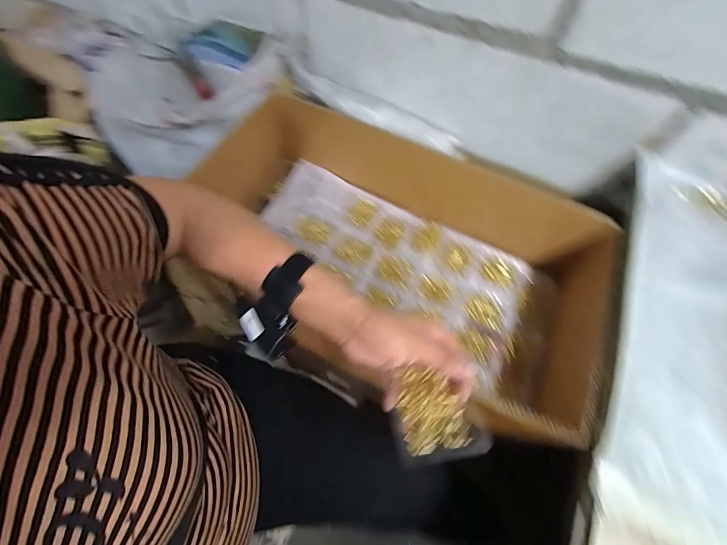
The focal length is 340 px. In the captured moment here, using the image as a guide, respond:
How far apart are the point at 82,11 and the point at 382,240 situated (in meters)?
0.997

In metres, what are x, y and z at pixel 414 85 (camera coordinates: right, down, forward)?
(0.091, -0.333, 0.608)

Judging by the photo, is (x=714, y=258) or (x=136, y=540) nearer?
(x=136, y=540)

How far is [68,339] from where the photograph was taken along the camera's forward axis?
0.665ft

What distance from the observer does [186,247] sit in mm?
319

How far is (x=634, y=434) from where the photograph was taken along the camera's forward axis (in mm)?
355

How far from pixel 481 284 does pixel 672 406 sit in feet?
0.970

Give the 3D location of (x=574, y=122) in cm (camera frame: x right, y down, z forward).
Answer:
(33.0, -23.4, 53.5)

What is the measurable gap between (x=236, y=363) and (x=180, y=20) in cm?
70.8

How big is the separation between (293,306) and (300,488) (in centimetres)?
38.4

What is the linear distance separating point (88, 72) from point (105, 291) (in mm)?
753

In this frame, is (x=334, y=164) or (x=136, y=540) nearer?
(x=136, y=540)

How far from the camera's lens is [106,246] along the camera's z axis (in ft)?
0.797

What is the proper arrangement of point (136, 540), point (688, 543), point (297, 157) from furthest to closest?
point (297, 157), point (688, 543), point (136, 540)

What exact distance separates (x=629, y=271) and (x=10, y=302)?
1.917 ft

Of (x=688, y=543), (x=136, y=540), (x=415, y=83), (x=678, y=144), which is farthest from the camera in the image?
(x=415, y=83)

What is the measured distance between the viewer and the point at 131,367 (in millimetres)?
238

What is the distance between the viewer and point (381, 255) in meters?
0.622

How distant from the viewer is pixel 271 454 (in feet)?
1.923

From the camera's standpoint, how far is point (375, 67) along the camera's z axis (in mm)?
617

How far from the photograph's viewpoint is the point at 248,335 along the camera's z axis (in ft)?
1.110

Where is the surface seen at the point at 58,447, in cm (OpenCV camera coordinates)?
(-17.2, 9.8, 19.3)
